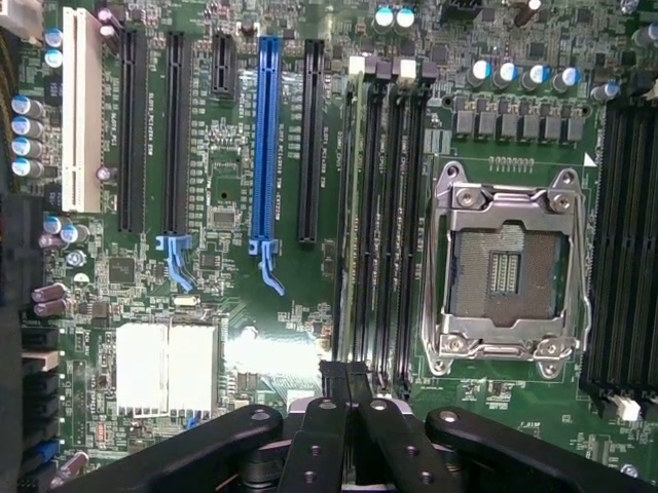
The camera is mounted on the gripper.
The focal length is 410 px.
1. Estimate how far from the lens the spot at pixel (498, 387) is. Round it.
0.20 meters
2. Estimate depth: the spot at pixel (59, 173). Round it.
0.19 meters
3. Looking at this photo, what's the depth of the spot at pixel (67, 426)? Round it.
0.20 meters
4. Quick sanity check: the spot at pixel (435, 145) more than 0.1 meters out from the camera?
yes
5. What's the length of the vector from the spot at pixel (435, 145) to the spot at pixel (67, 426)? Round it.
0.22 meters
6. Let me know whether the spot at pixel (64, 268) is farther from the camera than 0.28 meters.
no
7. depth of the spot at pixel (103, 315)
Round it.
0.19 meters
